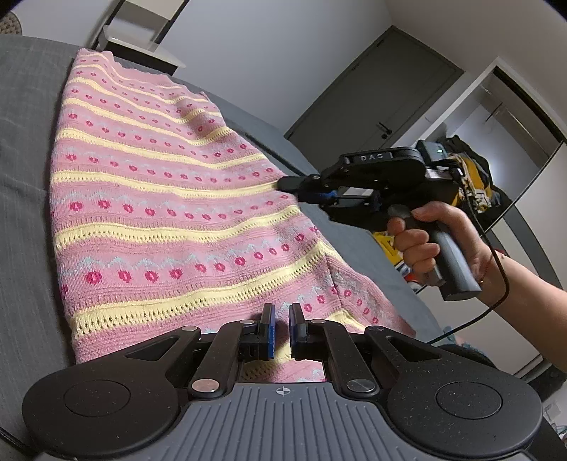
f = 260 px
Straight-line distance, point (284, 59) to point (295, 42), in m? 0.19
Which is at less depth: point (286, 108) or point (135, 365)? point (135, 365)
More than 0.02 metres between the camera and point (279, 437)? Yes
